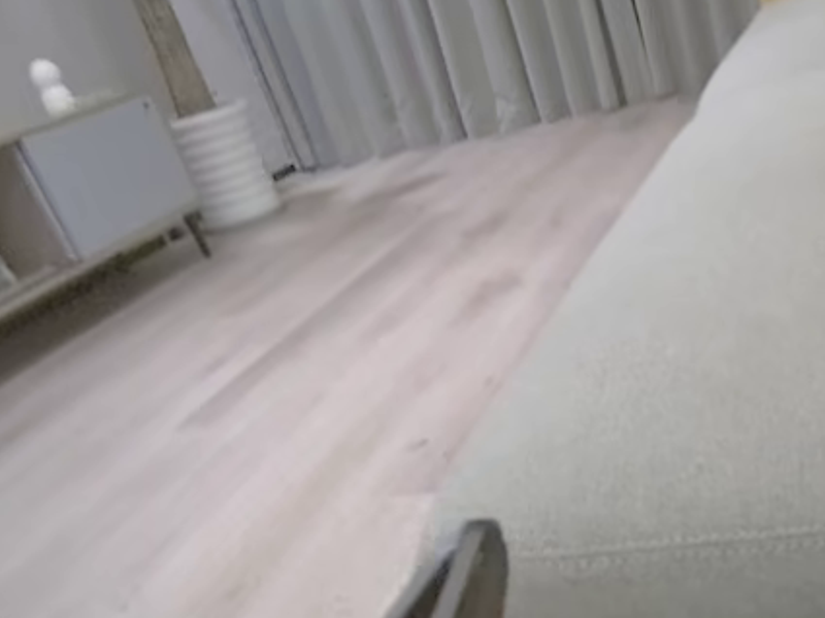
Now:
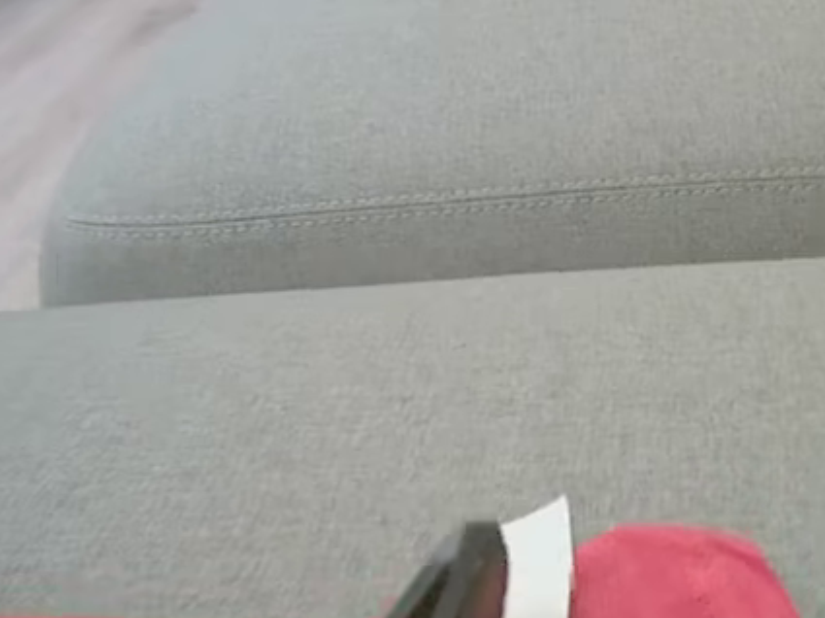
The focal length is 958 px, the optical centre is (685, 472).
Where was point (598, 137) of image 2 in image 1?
out of view
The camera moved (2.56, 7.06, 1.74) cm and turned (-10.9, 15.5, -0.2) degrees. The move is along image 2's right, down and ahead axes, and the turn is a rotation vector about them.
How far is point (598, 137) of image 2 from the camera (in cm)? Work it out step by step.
Same point in image 1: out of view, so can't triangulate
Estimated depth ≈ 46.3 cm
